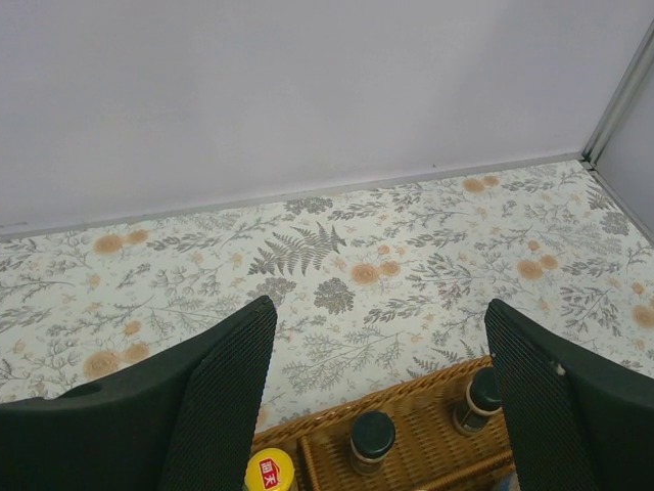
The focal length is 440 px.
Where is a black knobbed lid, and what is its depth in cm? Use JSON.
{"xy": [372, 434], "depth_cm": 40.4}
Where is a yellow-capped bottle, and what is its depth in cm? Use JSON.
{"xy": [264, 462], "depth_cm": 30.2}
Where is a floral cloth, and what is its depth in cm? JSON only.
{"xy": [381, 265], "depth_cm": 67.8}
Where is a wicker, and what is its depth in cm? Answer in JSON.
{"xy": [438, 459], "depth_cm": 49.6}
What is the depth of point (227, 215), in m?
0.716
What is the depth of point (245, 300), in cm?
61.7
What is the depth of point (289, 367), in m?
0.559
